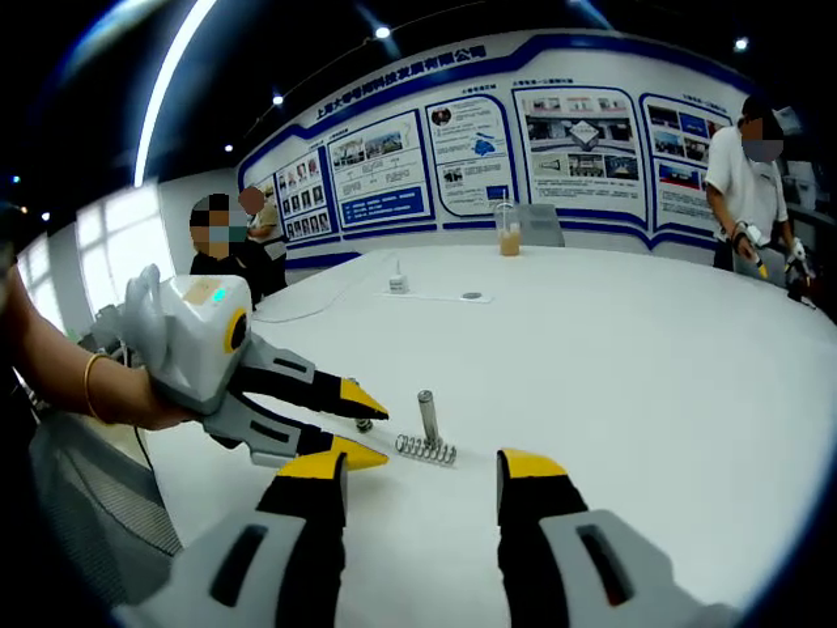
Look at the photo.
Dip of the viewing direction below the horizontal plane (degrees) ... 22
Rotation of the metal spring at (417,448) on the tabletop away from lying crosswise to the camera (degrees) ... 23
